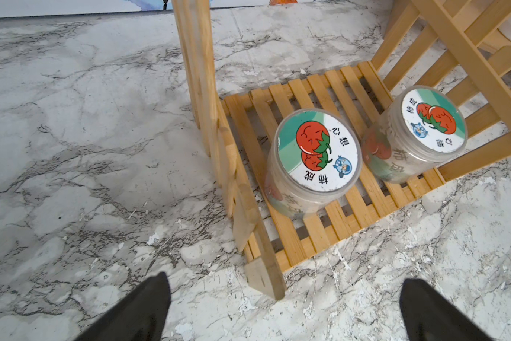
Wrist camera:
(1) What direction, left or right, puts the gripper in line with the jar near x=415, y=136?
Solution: Right!
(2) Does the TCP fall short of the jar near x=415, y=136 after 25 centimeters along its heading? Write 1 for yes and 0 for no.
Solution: 0
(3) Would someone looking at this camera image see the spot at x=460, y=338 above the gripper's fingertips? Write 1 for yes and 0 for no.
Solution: 0
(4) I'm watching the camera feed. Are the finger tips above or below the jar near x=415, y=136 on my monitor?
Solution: Below
